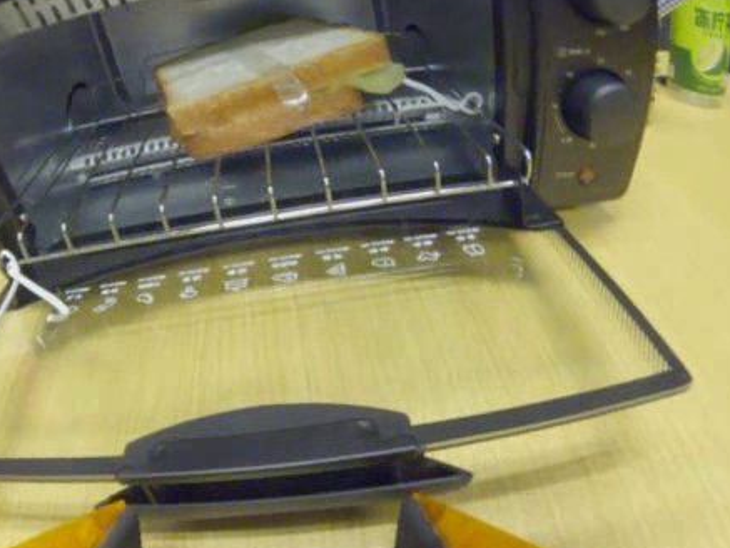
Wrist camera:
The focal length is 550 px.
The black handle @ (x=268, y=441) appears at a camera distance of 140 mm.
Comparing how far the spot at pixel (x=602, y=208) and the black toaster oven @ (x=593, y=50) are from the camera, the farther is the spot at pixel (x=602, y=208).
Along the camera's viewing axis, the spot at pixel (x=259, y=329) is 234 mm out.
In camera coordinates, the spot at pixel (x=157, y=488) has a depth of 140 mm.
